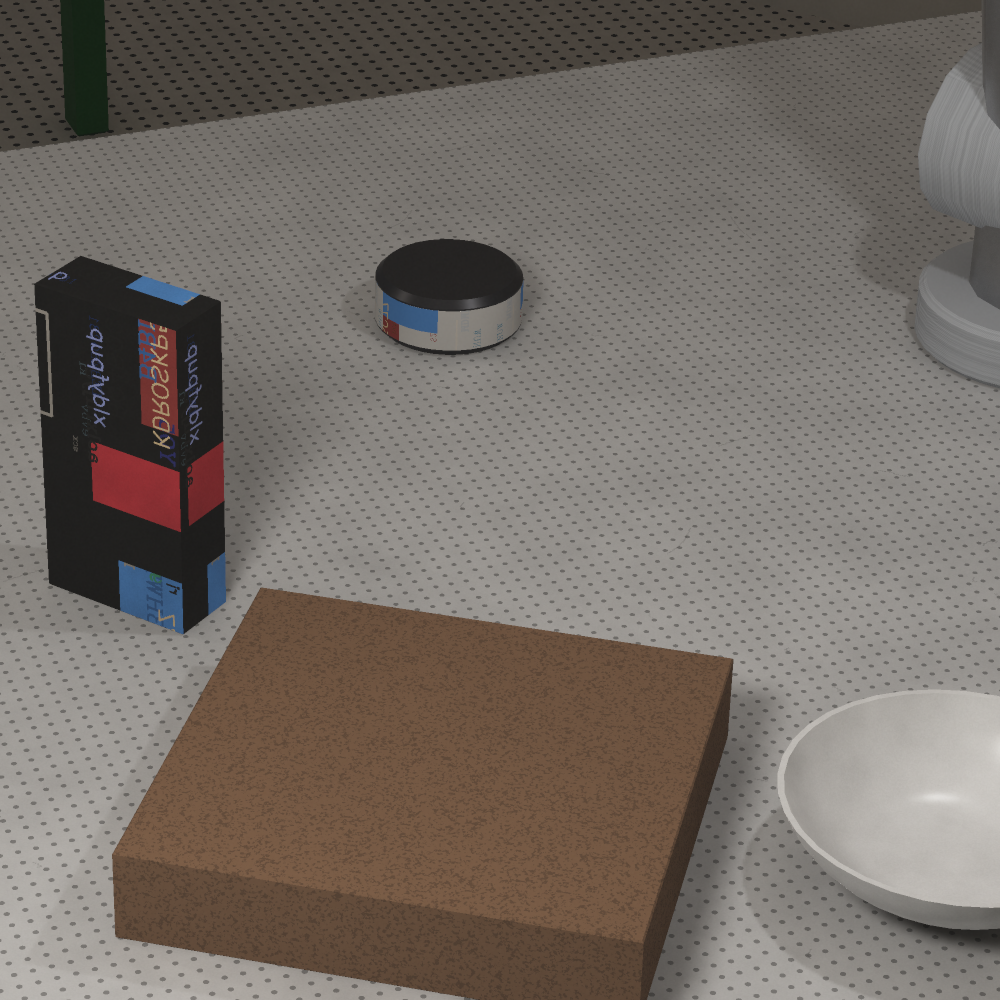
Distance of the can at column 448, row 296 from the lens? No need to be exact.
6 feet
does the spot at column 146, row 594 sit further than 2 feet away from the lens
yes
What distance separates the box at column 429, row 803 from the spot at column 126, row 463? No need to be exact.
1 foot
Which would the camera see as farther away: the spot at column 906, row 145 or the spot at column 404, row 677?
the spot at column 906, row 145
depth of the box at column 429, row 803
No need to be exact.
5 feet
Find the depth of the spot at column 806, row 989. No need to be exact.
5 feet
